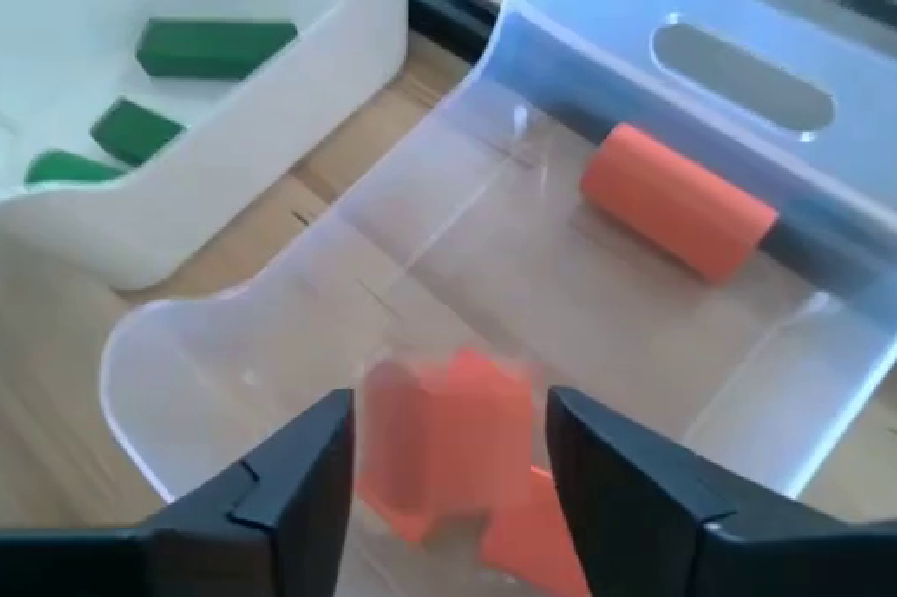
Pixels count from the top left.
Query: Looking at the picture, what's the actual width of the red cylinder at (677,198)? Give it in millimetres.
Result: 31mm
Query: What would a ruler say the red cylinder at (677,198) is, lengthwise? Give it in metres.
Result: 0.063m
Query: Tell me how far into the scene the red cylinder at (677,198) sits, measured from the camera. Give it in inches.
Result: 7.6in
